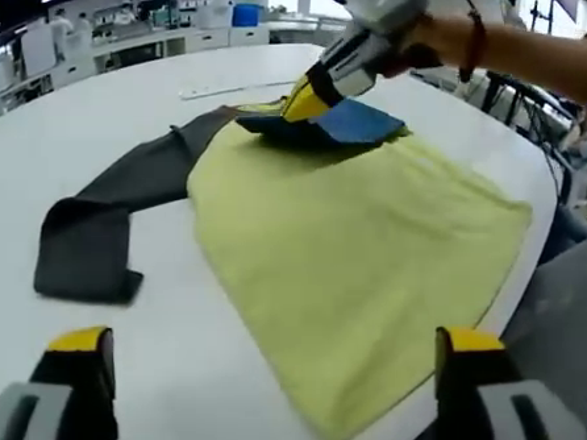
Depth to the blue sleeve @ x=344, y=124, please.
40.5 centimeters

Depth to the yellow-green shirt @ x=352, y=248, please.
22.7 centimeters

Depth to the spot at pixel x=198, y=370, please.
14.5 centimeters

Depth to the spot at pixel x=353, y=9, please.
17.3 centimeters

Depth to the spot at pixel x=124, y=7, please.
334.1 centimeters

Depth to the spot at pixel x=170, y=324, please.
16.6 centimeters

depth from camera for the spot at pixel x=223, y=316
17.6 centimeters

